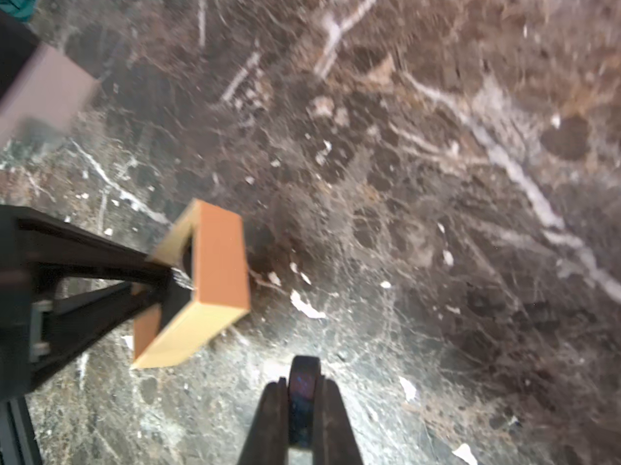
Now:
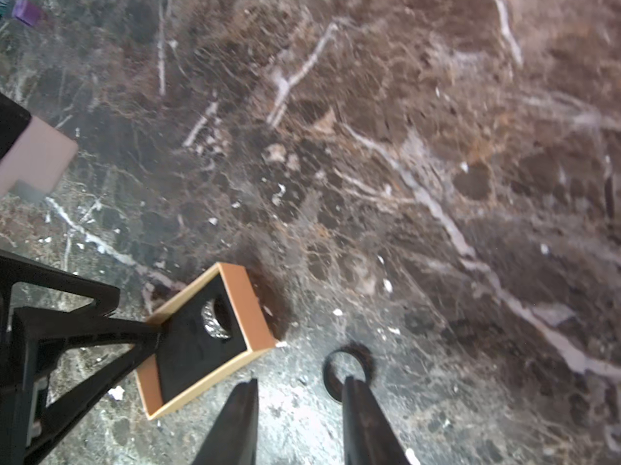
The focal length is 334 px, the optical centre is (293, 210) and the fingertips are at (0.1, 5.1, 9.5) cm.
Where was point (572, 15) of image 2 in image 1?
out of view
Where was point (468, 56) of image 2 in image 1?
out of view
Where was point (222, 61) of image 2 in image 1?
[267, 7]
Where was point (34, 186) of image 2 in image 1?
[48, 125]
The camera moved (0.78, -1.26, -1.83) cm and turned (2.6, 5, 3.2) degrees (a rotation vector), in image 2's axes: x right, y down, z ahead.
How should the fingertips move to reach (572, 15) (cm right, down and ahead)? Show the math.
In image 1: out of view, so can't triangulate
Depth by eye ≈ 15.1 cm
Right of the camera ≈ 12.7 cm
Down from the camera ≈ -8.3 cm
Offset = (right, down, depth) - fingertips = (12.7, -8.3, 15.1) - (0.1, 5.1, 9.5) = (12.6, -13.4, 5.6) cm
Between the fingers? no
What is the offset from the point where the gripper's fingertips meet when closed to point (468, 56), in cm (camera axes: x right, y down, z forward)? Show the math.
In image 1: out of view, so can't triangulate
Depth by eye ≈ 16.8 cm
Right of the camera ≈ 8.8 cm
Down from the camera ≈ -7.3 cm
Offset = (right, down, depth) - fingertips = (8.8, -7.3, 16.8) - (0.1, 5.1, 9.5) = (8.7, -12.4, 7.3) cm
Between the fingers? no
